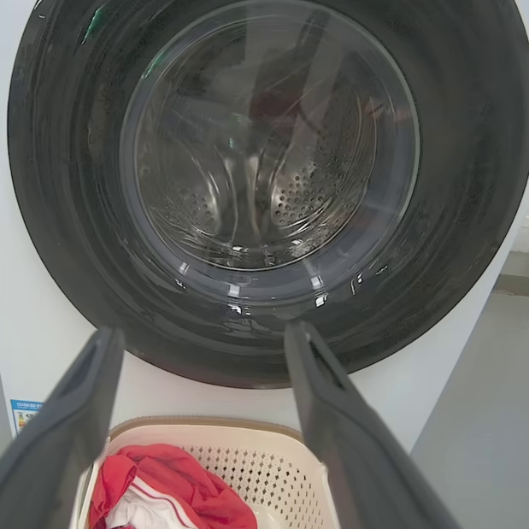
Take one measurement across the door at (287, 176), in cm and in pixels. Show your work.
Actual size ≈ 45.8 cm
Edge pixels: (12, 176), (527, 176)
Size in the image = 527 − 12 = 515 px
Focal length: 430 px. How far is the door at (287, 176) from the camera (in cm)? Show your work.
Depth = focal length × actual size ÷ size in the image = 430 × 45.8 ÷ 515 = 38.2 cm
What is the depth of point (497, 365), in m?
0.94
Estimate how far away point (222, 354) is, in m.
0.47
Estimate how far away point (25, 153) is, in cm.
36.4
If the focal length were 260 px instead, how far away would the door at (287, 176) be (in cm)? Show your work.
Depth = focal length × actual size ÷ size in the image = 260 × 45.8 ÷ 515 = 23.1 cm
